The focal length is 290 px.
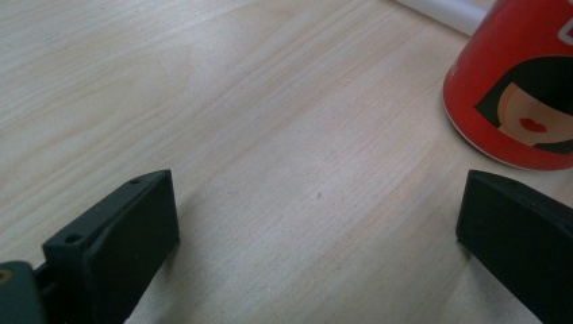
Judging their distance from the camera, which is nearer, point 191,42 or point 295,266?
point 295,266

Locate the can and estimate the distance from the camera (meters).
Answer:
[514,87], 0.087 meters

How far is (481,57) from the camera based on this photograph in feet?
0.31

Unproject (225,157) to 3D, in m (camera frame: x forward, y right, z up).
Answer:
(0.111, -0.023, 0.002)

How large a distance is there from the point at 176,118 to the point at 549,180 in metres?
0.14

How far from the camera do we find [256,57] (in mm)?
135

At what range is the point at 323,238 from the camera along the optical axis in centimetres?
9.8

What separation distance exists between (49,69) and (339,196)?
0.460ft

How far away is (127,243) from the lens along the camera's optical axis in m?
0.06

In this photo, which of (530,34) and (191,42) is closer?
(530,34)

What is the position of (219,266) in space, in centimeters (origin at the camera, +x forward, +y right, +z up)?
(9.4, -2.1, -3.3)

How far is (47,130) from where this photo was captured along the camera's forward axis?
0.384ft

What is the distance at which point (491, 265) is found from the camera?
76 mm

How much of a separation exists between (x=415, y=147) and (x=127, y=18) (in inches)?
5.92

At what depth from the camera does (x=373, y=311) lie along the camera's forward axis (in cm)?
8.8

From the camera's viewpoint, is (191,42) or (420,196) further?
(191,42)

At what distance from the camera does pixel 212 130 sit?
4.61 inches

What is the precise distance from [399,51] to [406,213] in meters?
0.08
